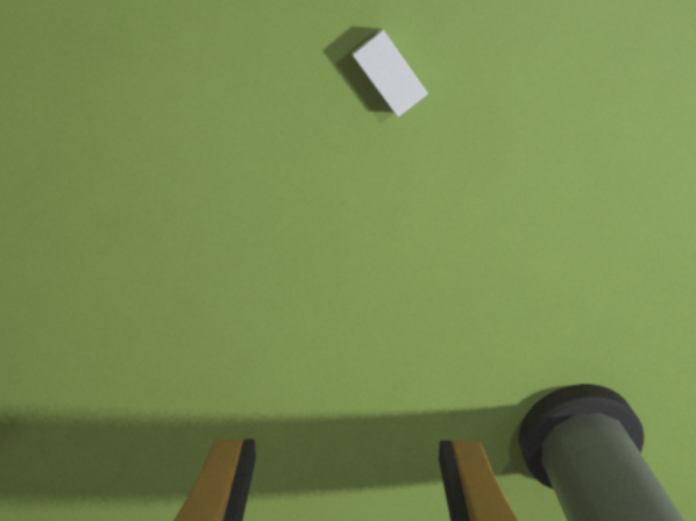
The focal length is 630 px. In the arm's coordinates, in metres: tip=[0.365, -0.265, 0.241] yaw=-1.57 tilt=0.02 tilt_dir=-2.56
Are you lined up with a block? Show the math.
Block: at (389, 72)
Going straight down, the gripper lands at: (345, 140)
Gap right in the image ≈ 0.025 m
Gap up in the image ≈ 0.042 m
Image right, in the arm's axes = (cos(yaw), sin(yaw)) = (cos(-1.57), sin(-1.57)) = (0.001, -1.000)
Image up, in the arm's axes = (-sin(yaw), cos(yaw)) = (1.000, 0.001)
Move = gap right × image right + gap up × image up = 0.025 × (0.001, -1.000) + 0.042 × (1.000, 0.001) = (0.042, -0.025) m
Target = tip + move = (0.365, -0.265) + (0.042, -0.025) = (0.407, -0.290) m
Length of the move = √(0.042² + (-0.025)²) = 0.049 m
Lined up (within 0.02 m)? 0.049 ≥ 0.02, so no
